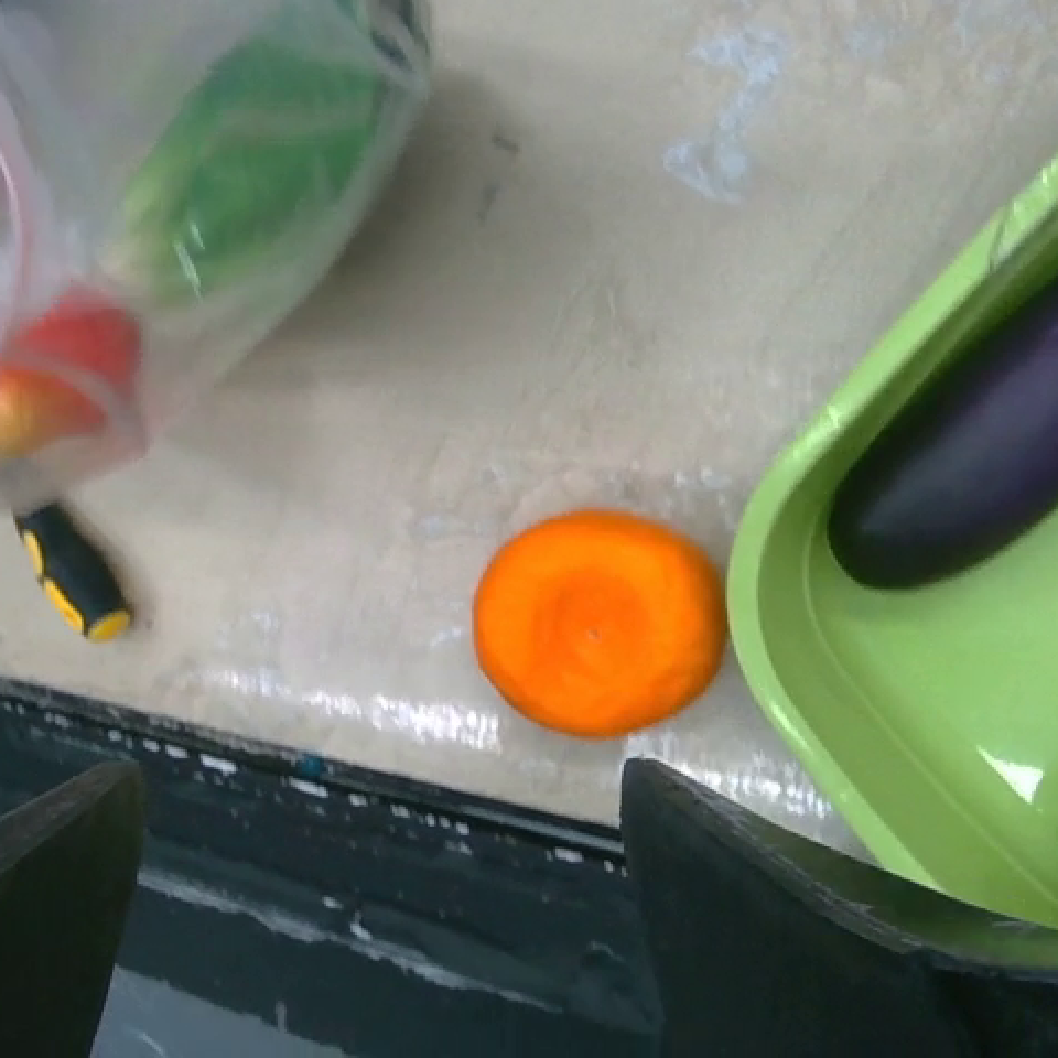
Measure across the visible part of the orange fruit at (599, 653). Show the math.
Physical size ≈ 7.4 cm
Endpoints: (599, 510), (599, 737)
Size in pixels = 737 − 510 = 227 px
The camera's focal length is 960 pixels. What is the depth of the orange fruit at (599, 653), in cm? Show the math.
Distance from the camera = focal length × physical size / size in pixels = 960 × 7.4 / 227 = 31.3 cm
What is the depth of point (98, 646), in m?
0.456
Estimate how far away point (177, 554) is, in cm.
43.5
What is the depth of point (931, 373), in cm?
26.9
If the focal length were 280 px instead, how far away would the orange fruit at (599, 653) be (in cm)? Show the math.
Distance from the camera = focal length × physical size / size in pixels = 280 × 7.4 / 227 = 9.1 cm
